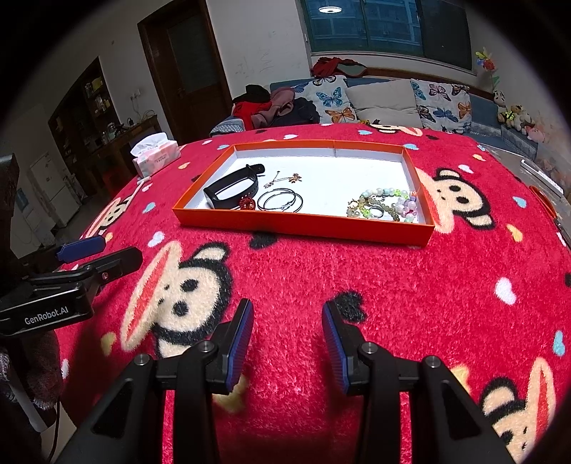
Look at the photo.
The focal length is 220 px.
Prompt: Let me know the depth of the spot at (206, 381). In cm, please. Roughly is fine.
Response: About 6 cm

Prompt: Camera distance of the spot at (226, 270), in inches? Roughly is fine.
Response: About 8 in

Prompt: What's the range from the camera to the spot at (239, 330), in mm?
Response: About 90 mm

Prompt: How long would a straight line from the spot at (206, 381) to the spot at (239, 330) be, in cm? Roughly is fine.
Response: About 3 cm

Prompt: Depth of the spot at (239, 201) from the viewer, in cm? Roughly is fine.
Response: About 27 cm

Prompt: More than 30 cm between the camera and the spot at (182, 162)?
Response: Yep

